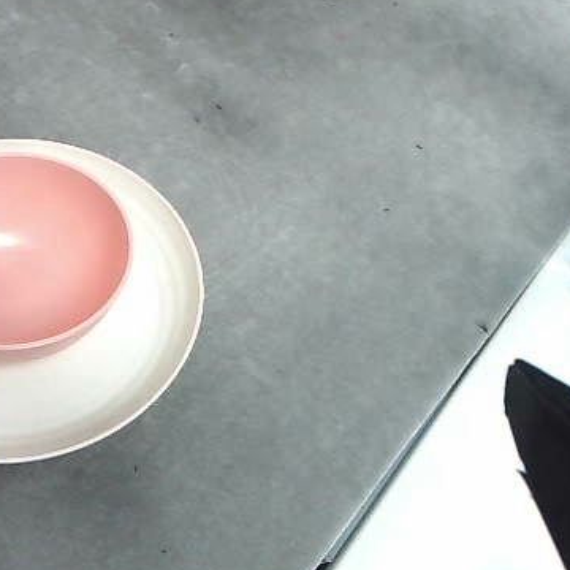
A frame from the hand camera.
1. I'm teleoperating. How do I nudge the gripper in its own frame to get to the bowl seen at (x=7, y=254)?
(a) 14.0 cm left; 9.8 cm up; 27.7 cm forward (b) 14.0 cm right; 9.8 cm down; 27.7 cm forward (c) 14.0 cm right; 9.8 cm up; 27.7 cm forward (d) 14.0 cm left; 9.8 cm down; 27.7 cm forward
(d)
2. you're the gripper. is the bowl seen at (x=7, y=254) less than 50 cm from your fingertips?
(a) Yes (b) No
(a)
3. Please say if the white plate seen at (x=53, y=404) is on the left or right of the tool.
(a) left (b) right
(a)
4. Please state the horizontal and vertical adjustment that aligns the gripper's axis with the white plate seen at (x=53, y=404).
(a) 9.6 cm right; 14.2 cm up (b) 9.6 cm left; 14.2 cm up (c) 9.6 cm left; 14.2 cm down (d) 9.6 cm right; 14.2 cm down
(c)
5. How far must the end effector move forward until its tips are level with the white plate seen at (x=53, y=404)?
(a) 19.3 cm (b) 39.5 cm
(a)
